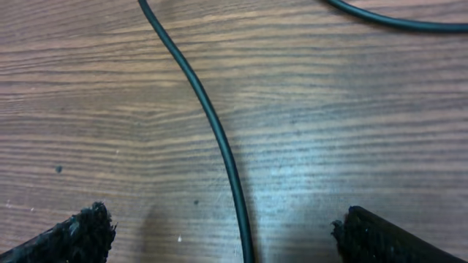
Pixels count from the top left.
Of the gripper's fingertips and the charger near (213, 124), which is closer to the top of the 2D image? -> the charger near (213, 124)
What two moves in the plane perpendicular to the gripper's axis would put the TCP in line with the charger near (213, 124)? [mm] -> left 9 / up 28
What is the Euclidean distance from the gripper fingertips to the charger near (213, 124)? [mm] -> 41
